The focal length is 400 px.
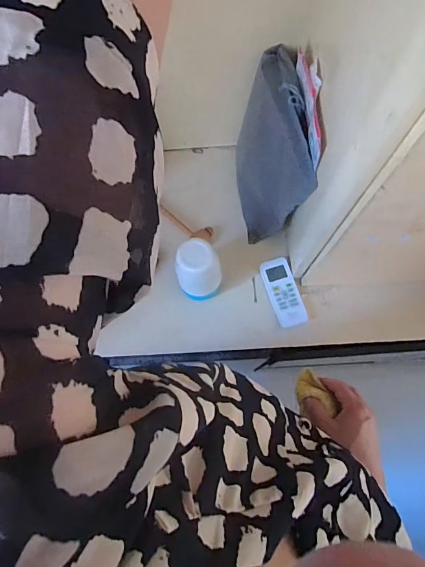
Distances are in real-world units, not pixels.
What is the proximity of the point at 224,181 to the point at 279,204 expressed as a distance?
23.7 cm

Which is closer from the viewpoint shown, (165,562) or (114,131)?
(114,131)

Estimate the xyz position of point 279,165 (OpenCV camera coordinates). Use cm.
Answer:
(10.6, -18.7, 63.0)

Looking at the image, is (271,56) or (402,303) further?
(402,303)

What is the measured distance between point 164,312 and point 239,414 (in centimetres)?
54.5

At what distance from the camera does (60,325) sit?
0.390 ft

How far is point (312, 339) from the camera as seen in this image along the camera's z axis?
0.781m

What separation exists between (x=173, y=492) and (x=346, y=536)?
0.456 ft

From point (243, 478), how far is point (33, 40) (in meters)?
0.214

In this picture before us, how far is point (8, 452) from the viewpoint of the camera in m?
0.101

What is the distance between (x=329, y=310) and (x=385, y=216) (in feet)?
1.072

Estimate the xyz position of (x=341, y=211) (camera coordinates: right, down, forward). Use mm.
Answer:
(164, -92, 512)

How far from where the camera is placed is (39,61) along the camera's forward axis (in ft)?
0.338

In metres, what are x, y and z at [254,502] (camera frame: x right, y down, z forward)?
(0.021, 0.110, 0.204)

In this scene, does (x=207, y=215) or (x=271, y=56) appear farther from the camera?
(x=207, y=215)

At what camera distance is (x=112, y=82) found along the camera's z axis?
112 millimetres

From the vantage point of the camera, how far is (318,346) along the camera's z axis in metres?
0.783

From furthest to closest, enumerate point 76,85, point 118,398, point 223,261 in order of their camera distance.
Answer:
point 223,261, point 118,398, point 76,85

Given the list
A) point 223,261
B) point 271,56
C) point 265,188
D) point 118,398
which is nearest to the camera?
point 118,398

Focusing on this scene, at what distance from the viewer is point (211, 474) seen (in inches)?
7.93

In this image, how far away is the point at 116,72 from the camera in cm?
11.3

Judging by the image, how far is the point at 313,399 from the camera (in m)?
0.520
